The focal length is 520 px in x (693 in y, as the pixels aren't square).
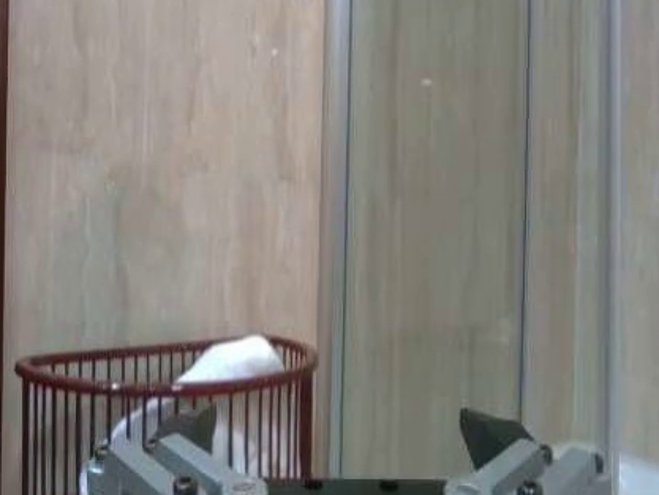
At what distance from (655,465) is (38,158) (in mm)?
1443

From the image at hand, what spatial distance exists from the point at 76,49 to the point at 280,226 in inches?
14.79

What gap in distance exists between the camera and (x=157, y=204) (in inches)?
30.44

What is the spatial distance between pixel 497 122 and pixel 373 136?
24.2cm

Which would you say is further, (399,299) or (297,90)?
(297,90)

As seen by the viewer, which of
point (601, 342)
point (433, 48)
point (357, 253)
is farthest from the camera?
point (357, 253)

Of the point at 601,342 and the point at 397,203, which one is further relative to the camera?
the point at 397,203

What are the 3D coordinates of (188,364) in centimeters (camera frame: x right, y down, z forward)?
(-21.4, 13.3, 77.4)

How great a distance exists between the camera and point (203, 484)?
0.449 feet

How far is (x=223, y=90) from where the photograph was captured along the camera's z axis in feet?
2.756

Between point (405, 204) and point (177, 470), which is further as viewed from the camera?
point (405, 204)

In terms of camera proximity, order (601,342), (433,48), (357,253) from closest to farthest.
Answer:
(601,342) < (433,48) < (357,253)

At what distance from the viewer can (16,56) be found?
2.190 ft

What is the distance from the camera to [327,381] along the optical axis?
917 mm

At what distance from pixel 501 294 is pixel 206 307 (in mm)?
446

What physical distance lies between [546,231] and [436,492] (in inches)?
22.00

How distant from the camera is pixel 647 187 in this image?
134.4 centimetres

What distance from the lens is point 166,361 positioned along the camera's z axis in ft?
2.463

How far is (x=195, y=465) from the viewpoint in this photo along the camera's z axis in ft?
0.459

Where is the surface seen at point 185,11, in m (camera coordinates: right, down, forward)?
(-0.227, -0.280, 0.804)

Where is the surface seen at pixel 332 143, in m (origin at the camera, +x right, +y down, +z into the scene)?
(0.006, -0.143, 0.934)

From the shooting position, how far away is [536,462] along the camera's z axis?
0.148 metres

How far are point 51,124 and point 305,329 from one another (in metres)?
0.475
